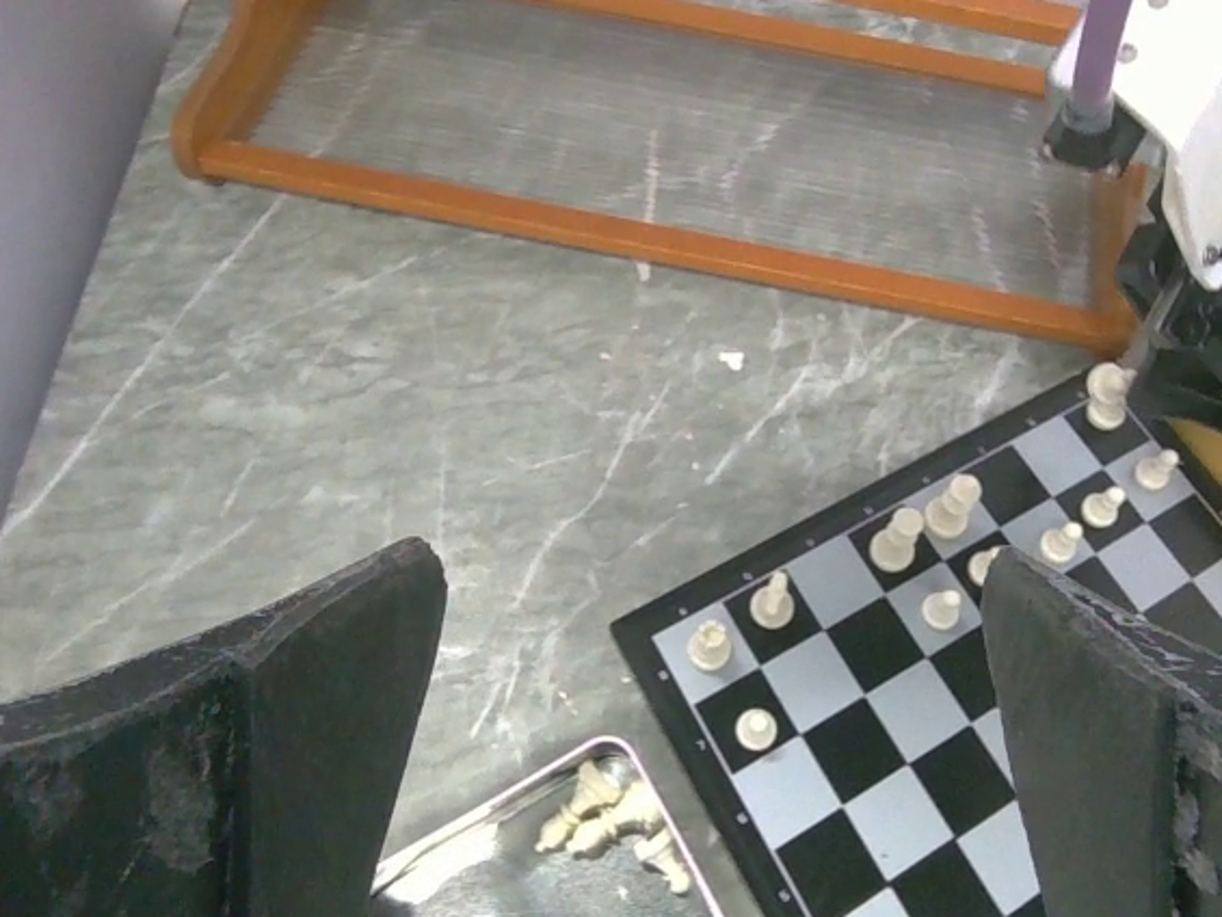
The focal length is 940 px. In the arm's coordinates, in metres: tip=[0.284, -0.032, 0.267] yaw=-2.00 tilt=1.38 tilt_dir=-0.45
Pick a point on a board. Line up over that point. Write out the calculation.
Board: pixel (868, 820)
Spot straight below the gripper: (679, 792)
Offset right in the picture ≈ 0.073 m
Offset up in the picture ≈ -0.011 m
Picture right, in the arm's axes = (cos(yaw), sin(yaw)) = (cos(-2.00), sin(-2.00)) = (-0.416, -0.909)
Picture up, in the arm's axes = (-sin(yaw), cos(yaw)) = (0.909, -0.416)
Move = offset right × picture right + offset up × picture up = 0.073 × (-0.416, -0.909) + (-0.011) × (0.909, -0.416) = (-0.040, -0.062) m
Goal = tip + move = (0.284, -0.032) + (-0.040, -0.062) = (0.244, -0.094) m
Distance to move = √((-0.040)² + (-0.062)²) = 0.074 m
Lined up before the move (within 0.02 m)? 0.074 ≥ 0.02, so no
